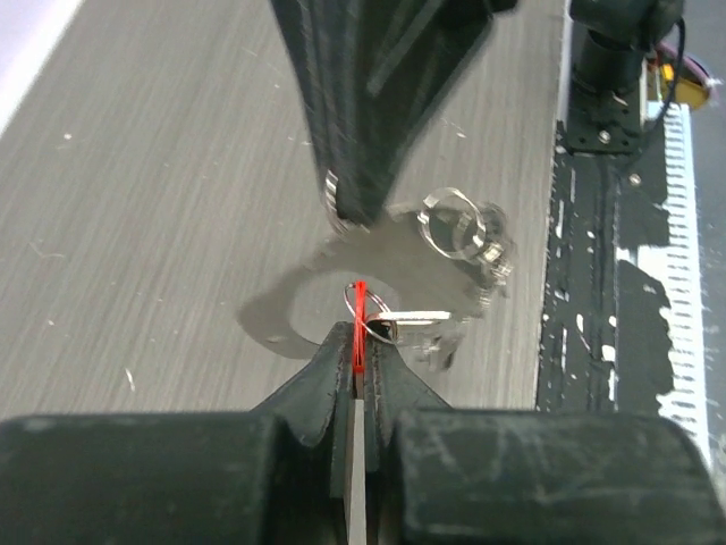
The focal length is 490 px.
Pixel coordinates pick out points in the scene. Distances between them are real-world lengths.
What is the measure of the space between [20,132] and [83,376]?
0.381 meters

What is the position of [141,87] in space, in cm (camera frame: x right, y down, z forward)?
(-29.4, -24.4, 64.8)

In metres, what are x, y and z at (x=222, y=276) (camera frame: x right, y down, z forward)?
(-0.144, 0.004, 0.505)

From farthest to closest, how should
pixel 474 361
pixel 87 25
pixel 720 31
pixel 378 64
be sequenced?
pixel 87 25 → pixel 720 31 → pixel 474 361 → pixel 378 64

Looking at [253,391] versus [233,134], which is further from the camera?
[233,134]

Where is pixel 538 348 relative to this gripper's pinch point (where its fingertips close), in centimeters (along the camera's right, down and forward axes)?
(15.4, 4.7, 27.4)

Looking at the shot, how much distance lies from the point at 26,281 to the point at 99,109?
9.74 inches

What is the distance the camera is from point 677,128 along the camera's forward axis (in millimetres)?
489

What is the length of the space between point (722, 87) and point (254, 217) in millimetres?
507

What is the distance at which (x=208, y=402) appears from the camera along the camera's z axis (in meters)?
0.450

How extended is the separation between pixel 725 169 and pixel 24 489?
0.578 m

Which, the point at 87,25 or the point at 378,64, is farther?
the point at 87,25

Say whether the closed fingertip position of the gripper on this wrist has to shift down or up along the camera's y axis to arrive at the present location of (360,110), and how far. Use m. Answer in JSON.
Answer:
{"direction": "up", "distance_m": 0.061}

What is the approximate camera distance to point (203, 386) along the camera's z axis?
458 millimetres

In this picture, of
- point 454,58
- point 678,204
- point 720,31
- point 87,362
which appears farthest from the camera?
point 720,31

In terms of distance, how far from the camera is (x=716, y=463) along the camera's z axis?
1.190 feet

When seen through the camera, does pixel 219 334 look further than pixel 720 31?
No

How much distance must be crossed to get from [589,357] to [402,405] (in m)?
0.379

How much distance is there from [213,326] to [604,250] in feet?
1.238

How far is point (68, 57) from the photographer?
70.4cm

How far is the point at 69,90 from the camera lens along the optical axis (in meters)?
0.671

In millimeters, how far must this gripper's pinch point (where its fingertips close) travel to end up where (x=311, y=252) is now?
356

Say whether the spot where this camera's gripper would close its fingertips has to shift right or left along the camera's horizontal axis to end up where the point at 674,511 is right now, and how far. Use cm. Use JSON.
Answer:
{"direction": "right", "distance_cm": 2.1}

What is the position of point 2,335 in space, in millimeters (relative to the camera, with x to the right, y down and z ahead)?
(-385, 67, 519)

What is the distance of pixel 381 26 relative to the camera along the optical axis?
12.5 cm

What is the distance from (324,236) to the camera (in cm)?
50.5

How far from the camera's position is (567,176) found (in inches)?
19.22
